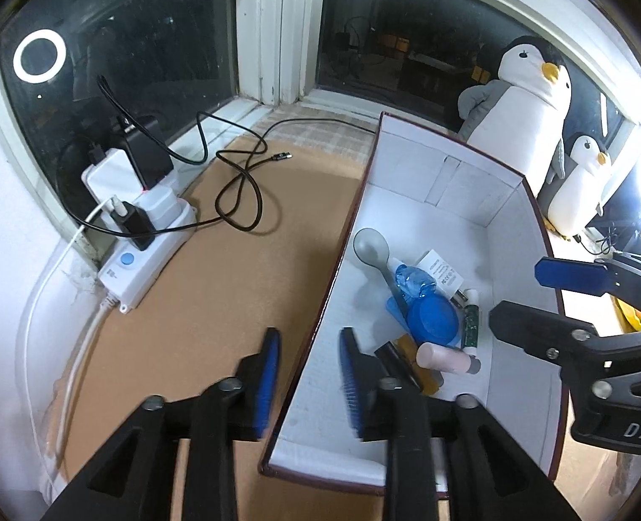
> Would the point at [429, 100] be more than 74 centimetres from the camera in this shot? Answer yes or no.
No
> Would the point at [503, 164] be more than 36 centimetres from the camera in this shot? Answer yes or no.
No
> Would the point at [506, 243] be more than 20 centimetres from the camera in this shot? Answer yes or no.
Yes
